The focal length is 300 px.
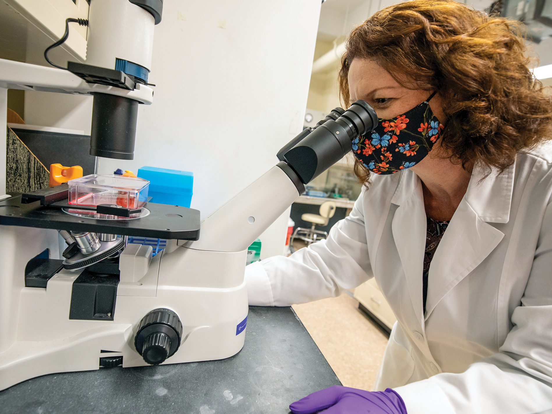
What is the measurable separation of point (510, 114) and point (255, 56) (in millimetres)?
889

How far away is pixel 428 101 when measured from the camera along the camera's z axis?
721 millimetres

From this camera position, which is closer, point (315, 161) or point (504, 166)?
point (315, 161)

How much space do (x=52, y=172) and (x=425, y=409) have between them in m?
0.99

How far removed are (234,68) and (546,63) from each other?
3102mm

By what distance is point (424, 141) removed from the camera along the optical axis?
733mm

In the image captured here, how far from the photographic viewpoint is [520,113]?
2.26ft

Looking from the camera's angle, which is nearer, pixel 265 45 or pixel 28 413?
pixel 28 413

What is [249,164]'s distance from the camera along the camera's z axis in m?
1.26

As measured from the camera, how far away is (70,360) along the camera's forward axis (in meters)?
0.48

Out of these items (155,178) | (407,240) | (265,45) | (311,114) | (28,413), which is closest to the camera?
(28,413)

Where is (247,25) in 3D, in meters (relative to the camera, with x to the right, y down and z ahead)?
(-0.11, -0.71, 1.18)

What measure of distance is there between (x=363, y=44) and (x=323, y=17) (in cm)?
418

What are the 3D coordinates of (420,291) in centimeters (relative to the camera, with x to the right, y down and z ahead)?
(36, 21, 78)

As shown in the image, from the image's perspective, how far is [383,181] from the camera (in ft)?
3.20

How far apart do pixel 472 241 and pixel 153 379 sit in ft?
2.38

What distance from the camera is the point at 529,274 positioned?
639mm

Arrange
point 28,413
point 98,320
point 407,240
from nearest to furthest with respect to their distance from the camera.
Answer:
1. point 28,413
2. point 98,320
3. point 407,240

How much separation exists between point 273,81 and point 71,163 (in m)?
0.81

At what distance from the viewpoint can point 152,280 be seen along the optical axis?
1.71ft

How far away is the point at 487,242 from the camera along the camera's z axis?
2.30 feet

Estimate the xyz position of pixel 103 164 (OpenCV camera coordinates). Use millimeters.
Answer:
(-643, -157, 1106)

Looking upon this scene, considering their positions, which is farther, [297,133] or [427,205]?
[297,133]
